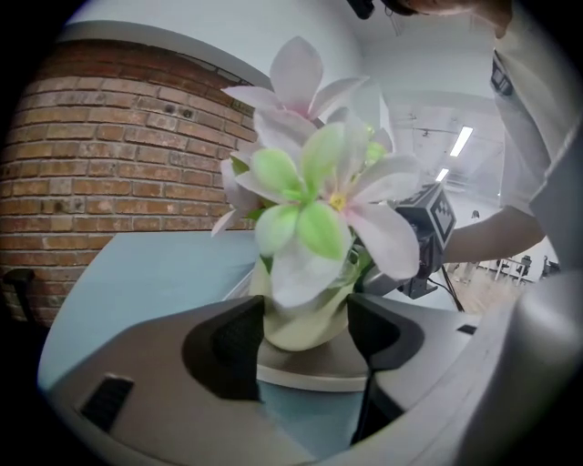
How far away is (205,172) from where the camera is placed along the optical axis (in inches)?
17.48

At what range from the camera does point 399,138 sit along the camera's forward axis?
2.274 meters

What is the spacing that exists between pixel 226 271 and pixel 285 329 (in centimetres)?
22.0

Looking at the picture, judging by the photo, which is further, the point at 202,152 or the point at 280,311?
the point at 202,152

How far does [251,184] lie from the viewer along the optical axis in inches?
2.53

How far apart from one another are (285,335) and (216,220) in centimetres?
55.9

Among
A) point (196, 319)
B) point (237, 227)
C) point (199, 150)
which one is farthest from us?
point (237, 227)

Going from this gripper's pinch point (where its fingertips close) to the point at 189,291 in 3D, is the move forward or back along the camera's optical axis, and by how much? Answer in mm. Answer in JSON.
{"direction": "forward", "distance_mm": 60}

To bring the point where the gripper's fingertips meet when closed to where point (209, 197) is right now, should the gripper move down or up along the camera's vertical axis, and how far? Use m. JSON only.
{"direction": "up", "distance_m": 0.178}

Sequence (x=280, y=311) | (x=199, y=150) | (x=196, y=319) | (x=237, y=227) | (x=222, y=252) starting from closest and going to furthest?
(x=196, y=319)
(x=280, y=311)
(x=222, y=252)
(x=199, y=150)
(x=237, y=227)

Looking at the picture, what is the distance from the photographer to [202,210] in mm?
471

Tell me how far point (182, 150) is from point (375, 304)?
0.627m

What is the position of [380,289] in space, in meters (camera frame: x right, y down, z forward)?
(0.069, 0.051, 0.101)

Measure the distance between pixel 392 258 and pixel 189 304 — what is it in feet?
0.754

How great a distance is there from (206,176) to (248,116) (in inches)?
12.98

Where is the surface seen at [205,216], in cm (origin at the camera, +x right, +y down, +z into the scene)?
(-36.9, -5.4, 48.4)

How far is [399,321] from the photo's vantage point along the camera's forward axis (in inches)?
1.78

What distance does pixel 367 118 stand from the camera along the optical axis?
2.773 ft

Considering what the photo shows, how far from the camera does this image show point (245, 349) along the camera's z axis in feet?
0.196

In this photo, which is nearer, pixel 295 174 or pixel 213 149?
pixel 295 174

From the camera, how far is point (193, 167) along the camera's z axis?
407mm

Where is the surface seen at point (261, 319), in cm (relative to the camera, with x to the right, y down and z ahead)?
(-2.5, 6.1, 8.1)

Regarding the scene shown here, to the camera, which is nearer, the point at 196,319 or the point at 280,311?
the point at 196,319

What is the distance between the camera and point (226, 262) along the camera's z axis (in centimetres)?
29.4

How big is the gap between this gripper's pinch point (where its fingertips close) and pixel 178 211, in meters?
0.544

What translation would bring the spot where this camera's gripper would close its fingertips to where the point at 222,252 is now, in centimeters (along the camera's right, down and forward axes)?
(-21.4, 0.9, 23.5)
